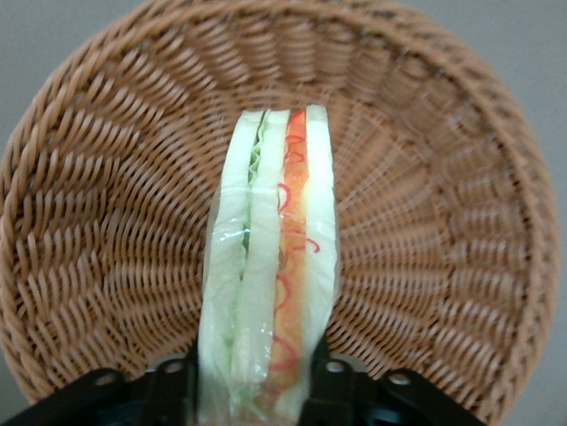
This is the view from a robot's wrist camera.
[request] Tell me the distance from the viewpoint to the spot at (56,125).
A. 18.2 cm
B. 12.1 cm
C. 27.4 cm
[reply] A
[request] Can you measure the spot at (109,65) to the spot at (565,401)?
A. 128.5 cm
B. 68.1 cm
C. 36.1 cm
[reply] C
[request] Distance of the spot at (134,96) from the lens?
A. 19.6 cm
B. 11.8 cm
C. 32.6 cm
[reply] A
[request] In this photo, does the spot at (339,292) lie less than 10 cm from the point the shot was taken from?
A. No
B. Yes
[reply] A
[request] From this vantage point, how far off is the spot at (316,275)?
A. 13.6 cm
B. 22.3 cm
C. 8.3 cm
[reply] A
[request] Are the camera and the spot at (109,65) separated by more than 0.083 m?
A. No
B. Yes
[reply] B
